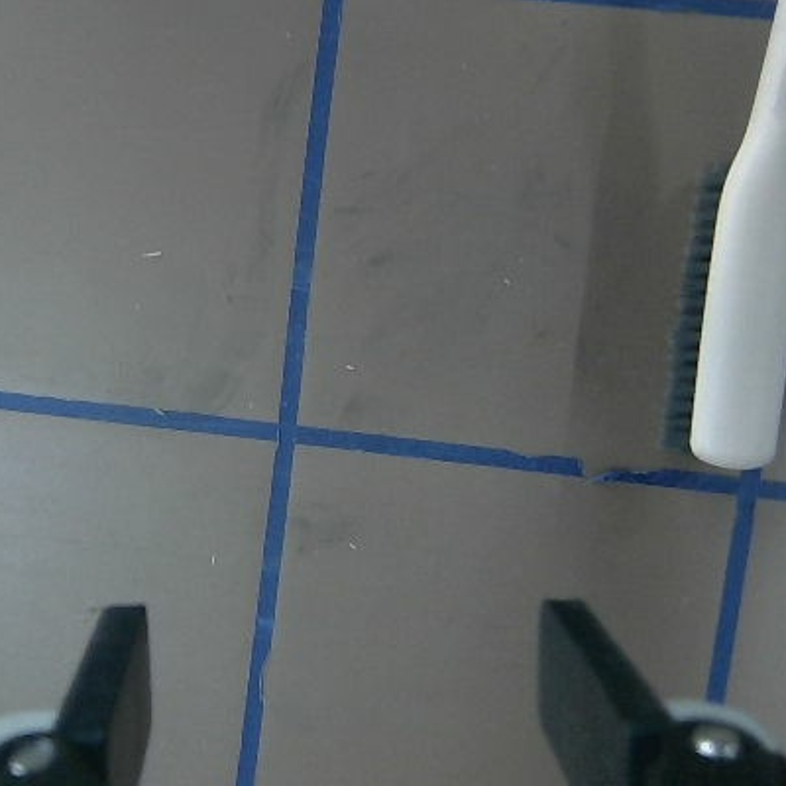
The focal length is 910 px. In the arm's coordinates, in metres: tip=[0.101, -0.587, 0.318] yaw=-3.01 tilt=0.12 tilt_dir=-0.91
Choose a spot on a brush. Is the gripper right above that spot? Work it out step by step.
Brush: pixel (735, 372)
Where the gripper would land: (341, 424)
Error right in the picture ≈ 0.176 m
Error up in the picture ≈ 0.028 m
Picture right, in the arm's axes = (cos(yaw), sin(yaw)) = (cos(-3.01), sin(-3.01)) = (-0.991, -0.131)
Picture up, in the arm's axes = (-sin(yaw), cos(yaw)) = (0.131, -0.991)
Move = error right · picture right + error up · picture up = 0.176 · (-0.991, -0.131) + 0.028 · (0.131, -0.991) = (-0.171, -0.051) m
Goal = tip + move = (0.101, -0.587) + (-0.171, -0.051) = (-0.070, -0.638) m
Distance to move = √((-0.171)² + (-0.051)²) = 0.178 m
Lined up (within 0.02 m)? 0.178 ≥ 0.02, so no
